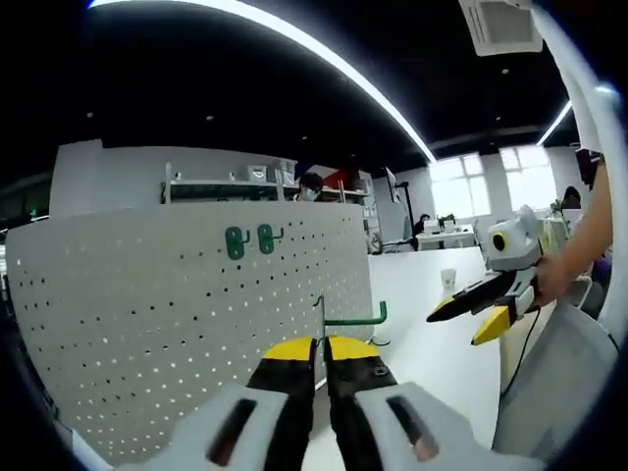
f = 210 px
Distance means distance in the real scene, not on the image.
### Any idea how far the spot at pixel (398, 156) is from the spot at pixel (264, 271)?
17.7 feet

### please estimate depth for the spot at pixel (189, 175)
7.8 feet

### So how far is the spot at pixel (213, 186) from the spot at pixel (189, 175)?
2.0 feet

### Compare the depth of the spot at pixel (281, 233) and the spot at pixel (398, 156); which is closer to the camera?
the spot at pixel (281, 233)

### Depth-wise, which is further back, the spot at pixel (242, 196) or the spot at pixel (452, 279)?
the spot at pixel (242, 196)

